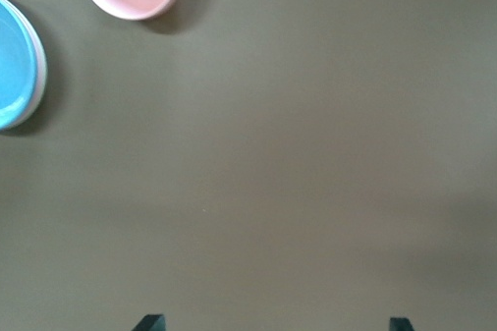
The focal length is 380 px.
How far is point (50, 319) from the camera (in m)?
0.661
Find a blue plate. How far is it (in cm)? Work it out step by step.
Position in the image: (7, 61)
Edges: (18, 9), (18, 125)
Size in pixels = 125 − 9 = 116 px
Actual size ≈ 16.1 cm
Distance from the camera = focal length × actual size / size in pixels = 380 × 16.1 / 116 = 52.7 cm
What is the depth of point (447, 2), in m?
0.506
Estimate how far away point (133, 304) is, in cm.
64.2
